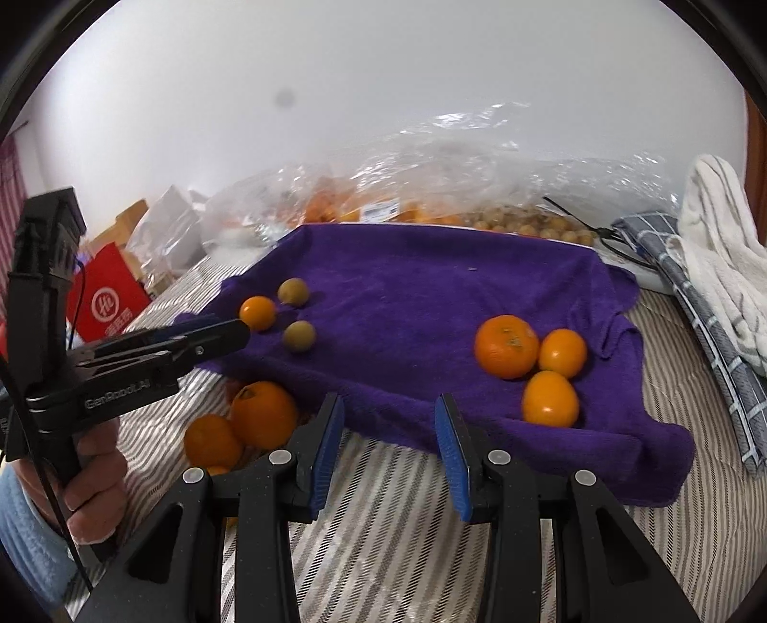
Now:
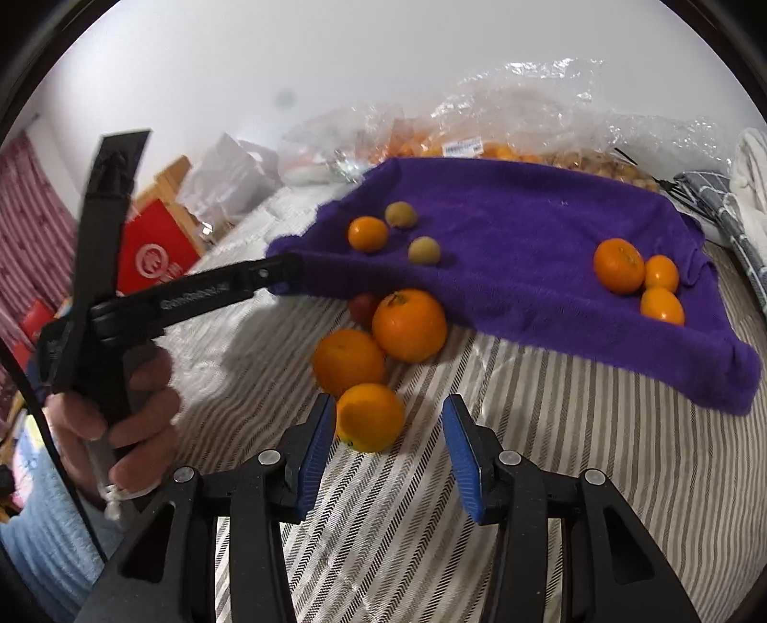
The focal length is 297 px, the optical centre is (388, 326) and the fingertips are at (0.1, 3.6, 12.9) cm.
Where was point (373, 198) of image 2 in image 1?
[281, 268]
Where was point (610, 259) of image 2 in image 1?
[491, 343]
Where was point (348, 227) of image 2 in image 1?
[241, 305]
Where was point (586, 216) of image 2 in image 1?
[495, 281]
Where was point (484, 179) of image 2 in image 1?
[391, 247]
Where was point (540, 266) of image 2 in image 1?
[419, 347]
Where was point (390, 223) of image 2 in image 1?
[281, 301]
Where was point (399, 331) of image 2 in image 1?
[246, 424]
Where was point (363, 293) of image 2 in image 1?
[235, 378]
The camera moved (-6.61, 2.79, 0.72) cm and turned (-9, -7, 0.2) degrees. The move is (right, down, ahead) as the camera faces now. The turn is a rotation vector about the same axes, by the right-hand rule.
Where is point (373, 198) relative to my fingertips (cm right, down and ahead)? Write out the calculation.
Match in image 1: (281, 268)
Lens distortion: too large to triangulate
Depth by eye ≈ 29.0 cm
Right of the camera ≈ -1.6 cm
Down from the camera ≈ -13.4 cm
From the fingertips = (right, down, depth) - fingertips = (-1.6, -13.4, 29.0) - (0.1, 3.6, 12.9) = (-1.7, -17.0, 16.1) cm
Between the fingers? no
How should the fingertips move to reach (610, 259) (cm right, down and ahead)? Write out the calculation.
Match in image 1: (491, 343)
Lens distortion: too large to triangulate
Depth by eye ≈ 15.3 cm
Right of the camera ≈ 14.8 cm
Down from the camera ≈ -4.4 cm
From the fingertips = (right, down, depth) - fingertips = (14.8, -4.4, 15.3) - (0.1, 3.6, 12.9) = (14.7, -8.0, 2.4) cm
Between the fingers? no
